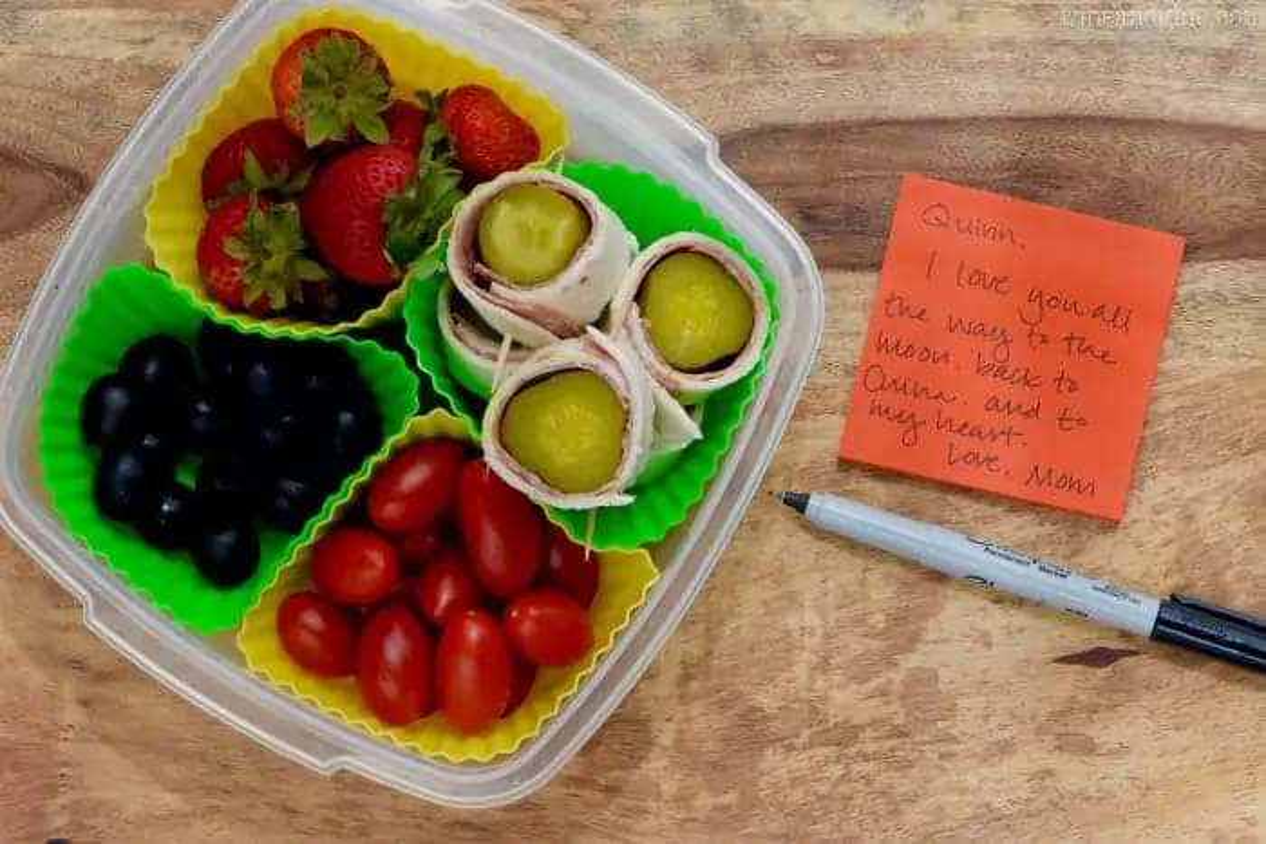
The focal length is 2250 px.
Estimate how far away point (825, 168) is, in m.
0.583
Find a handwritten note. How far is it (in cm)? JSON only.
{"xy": [1013, 346], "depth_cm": 58.4}
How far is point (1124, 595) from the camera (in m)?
0.567
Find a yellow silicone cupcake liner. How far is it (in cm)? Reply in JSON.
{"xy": [433, 729], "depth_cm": 55.3}
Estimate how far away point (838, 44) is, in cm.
58.6
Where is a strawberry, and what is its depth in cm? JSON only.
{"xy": [380, 208], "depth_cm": 53.1}
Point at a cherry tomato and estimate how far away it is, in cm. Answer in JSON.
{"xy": [498, 530], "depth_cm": 54.3}
